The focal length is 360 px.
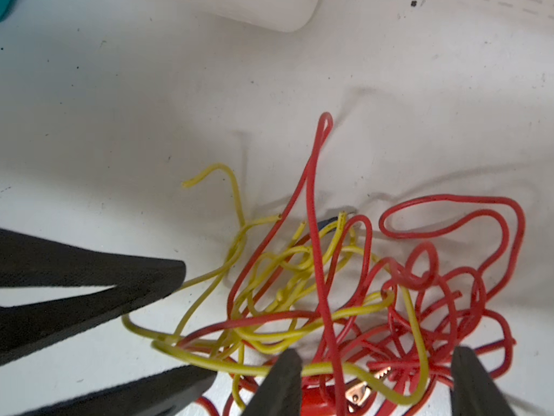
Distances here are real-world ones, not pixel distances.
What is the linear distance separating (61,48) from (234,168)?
179 mm

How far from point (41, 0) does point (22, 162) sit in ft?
0.40

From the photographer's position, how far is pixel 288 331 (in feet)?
0.62

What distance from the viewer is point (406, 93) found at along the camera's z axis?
0.18 meters

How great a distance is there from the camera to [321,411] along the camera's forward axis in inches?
6.90

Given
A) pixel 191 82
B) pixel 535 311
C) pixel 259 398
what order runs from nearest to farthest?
pixel 259 398
pixel 535 311
pixel 191 82

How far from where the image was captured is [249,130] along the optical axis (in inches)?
8.96

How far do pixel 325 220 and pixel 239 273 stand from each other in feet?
0.17

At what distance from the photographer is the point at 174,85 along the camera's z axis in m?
0.26

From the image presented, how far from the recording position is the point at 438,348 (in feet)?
0.49

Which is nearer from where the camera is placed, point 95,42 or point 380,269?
point 380,269

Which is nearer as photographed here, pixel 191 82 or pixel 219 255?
pixel 219 255

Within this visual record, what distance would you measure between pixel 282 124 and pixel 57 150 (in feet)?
0.56

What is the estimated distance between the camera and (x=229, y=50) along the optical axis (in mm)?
240

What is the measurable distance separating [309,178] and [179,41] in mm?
135

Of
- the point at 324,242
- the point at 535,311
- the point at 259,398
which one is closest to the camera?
the point at 259,398

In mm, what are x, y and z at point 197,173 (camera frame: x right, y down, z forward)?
(-45, -21, 242)

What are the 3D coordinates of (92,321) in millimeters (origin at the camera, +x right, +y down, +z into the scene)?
(-69, 40, 175)

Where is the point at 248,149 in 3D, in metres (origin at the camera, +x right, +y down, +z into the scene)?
(-0.014, -0.034, 0.227)

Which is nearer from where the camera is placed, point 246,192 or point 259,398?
point 259,398

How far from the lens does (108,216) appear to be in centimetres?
27.1

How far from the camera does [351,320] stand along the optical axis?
0.567 ft

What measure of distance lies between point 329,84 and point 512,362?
0.16 meters
